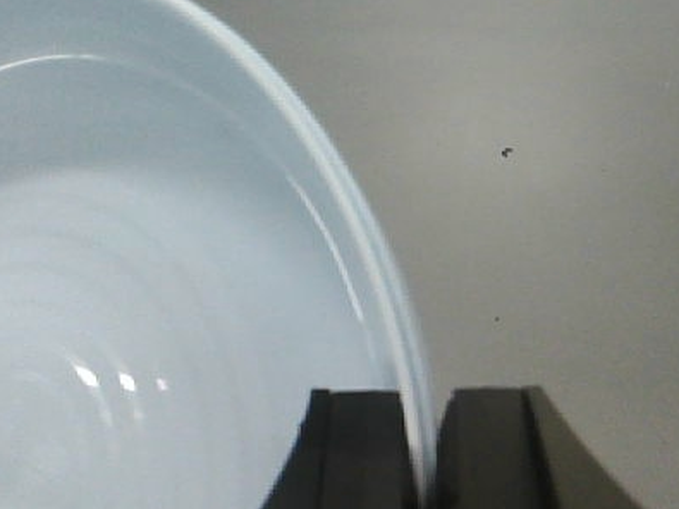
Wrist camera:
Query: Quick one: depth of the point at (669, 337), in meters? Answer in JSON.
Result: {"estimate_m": 1.23}
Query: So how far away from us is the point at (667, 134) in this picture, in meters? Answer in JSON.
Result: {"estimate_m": 1.46}
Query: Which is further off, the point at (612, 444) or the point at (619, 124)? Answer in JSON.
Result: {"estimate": "point at (619, 124)"}
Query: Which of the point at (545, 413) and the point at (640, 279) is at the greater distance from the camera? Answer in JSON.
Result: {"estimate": "point at (640, 279)"}
